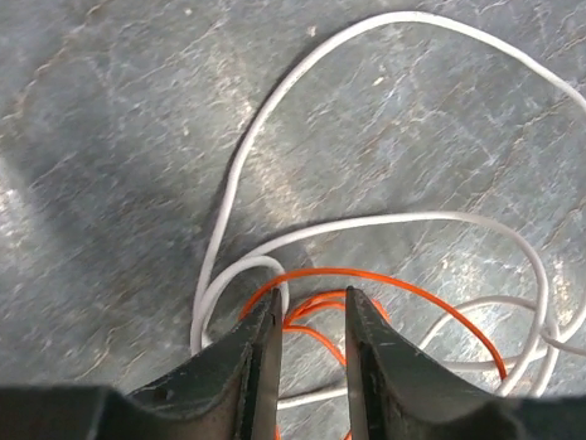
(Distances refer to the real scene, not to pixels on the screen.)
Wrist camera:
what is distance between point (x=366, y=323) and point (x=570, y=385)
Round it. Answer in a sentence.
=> Point (x=570, y=385) lies at a distance from point (x=366, y=323) of about 19 cm.
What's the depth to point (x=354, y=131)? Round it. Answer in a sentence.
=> From where the picture was taken, point (x=354, y=131) is about 15 cm away.
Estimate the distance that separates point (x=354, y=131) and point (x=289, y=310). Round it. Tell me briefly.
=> Straight-line distance, point (x=354, y=131) to point (x=289, y=310): 6 cm.
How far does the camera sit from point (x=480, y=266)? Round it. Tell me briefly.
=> The distance from the camera to point (x=480, y=266) is 19 cm.
